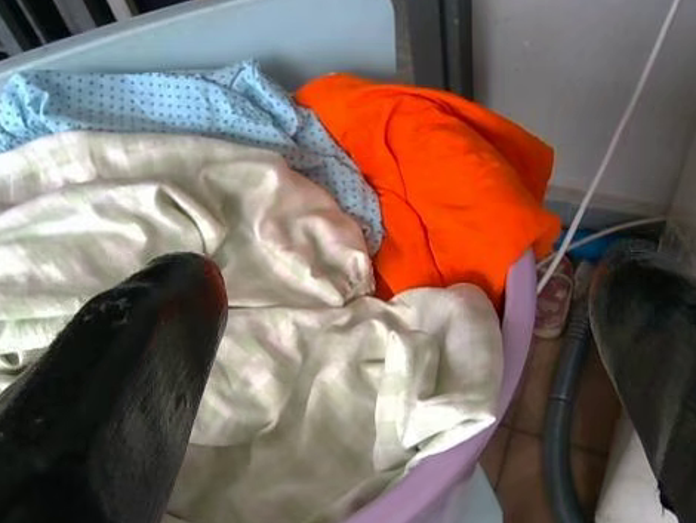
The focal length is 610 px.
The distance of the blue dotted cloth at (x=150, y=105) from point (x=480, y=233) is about 243 mm.
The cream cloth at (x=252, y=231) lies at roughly 351 mm from the camera.
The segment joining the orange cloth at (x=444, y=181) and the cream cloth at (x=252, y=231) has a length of 120 mm.
